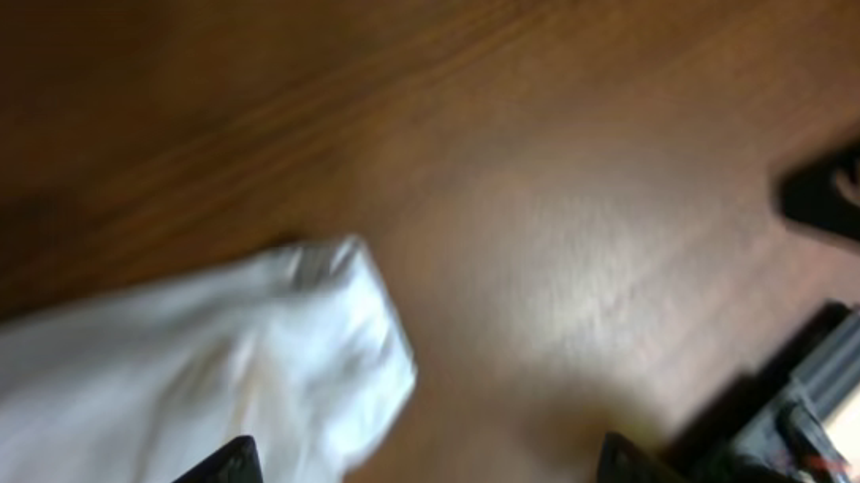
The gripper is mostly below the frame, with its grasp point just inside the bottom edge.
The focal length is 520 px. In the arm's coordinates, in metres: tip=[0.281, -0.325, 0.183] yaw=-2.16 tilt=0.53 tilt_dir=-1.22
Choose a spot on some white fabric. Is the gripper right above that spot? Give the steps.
White fabric: at (87, 398)
Going straight down, the gripper lands at: (318, 336)
Offset right in the image: about -0.105 m
Offset up in the image: about -0.029 m
Image right, in the arm's axes = (cos(yaw), sin(yaw)) = (cos(-2.16), sin(-2.16)) = (-0.556, -0.831)
Image up, in the arm's axes = (-sin(yaw), cos(yaw)) = (0.831, -0.556)
Move = offset right * image right + offset up * image up = -0.105 * (-0.556, -0.831) + (-0.029) * (0.831, -0.556) = (0.034, 0.103) m
Goal = tip + move = (0.281, -0.325) + (0.034, 0.103) = (0.315, -0.222) m
Length of the move = sqrt(0.034^2 + 0.103^2) = 0.108 m
Lined up (within 0.02 m)? 0.108 >= 0.02, so no
